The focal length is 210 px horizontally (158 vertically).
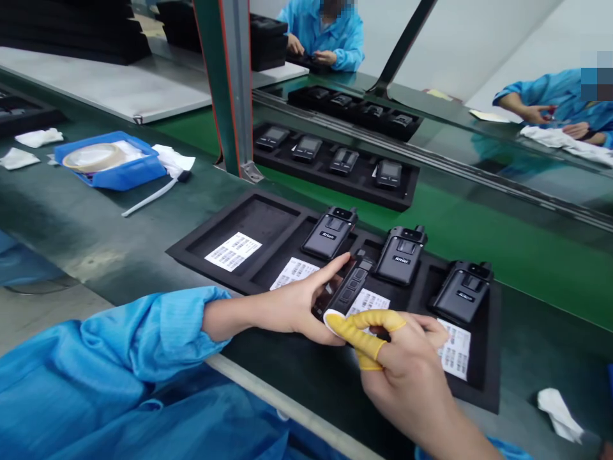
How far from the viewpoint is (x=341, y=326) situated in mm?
194

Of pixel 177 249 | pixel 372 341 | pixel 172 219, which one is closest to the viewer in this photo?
pixel 372 341

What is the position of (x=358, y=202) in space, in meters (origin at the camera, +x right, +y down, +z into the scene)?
(0.116, -0.081, 0.474)

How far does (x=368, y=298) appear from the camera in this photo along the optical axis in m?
0.322

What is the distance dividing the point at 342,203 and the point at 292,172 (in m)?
0.153

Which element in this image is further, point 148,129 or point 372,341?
point 148,129

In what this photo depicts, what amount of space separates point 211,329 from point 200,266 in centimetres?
11.9

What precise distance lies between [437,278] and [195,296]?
0.363m

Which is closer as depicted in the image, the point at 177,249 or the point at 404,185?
the point at 177,249

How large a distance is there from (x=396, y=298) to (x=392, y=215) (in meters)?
0.255

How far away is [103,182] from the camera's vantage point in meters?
0.334

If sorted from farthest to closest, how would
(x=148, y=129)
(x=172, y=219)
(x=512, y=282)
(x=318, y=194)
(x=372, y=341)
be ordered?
(x=512, y=282) > (x=148, y=129) > (x=318, y=194) > (x=172, y=219) > (x=372, y=341)

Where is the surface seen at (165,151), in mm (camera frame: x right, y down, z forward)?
(-316, -233, 447)

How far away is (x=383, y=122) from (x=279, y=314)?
882 millimetres

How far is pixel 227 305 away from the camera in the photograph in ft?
0.722

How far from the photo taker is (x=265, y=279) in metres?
0.305

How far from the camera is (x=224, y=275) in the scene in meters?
0.286

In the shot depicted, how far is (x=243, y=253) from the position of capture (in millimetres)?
332

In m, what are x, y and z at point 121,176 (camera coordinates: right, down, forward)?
(-0.328, -0.125, 0.347)

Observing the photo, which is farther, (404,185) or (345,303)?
(404,185)

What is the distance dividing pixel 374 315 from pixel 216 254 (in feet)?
0.821

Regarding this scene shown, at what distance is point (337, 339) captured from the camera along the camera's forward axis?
0.200 meters

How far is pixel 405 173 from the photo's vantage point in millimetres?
558
